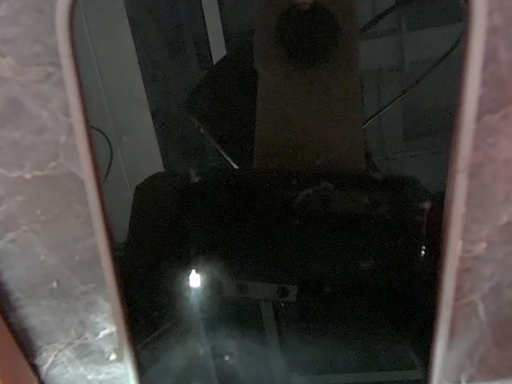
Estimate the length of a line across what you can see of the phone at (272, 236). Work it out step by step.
Actual size ≈ 7.9 cm
Edges: (96, 236), (460, 236)
Size in pixels = 460 - 96 = 364 px
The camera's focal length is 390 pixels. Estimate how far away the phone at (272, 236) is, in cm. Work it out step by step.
Depth = focal length × actual size / size in pixels = 390 × 7.9 / 364 = 8.5 cm
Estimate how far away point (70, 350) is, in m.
0.108
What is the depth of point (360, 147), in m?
0.076
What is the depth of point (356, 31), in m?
0.070
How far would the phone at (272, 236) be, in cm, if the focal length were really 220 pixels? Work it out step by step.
Depth = focal length × actual size / size in pixels = 220 × 7.9 / 364 = 4.8 cm
